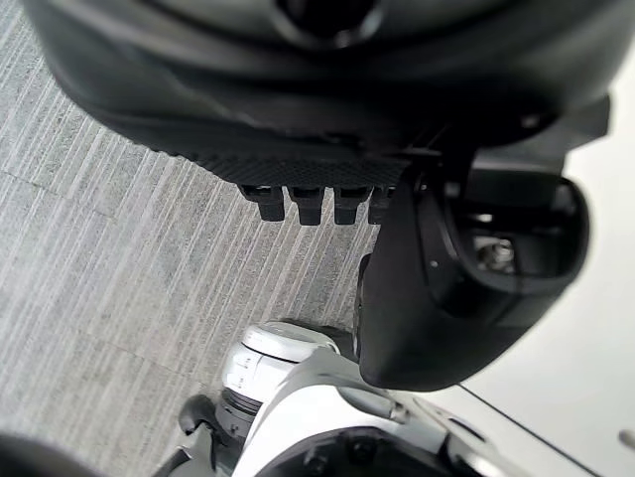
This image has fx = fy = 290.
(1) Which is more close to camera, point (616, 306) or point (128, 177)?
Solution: point (616, 306)
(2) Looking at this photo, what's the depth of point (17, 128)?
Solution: 22.6 in
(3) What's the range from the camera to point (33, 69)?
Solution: 22.9 in
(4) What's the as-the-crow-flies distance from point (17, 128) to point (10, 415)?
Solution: 22.4 in
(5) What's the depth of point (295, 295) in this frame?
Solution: 23.7 in
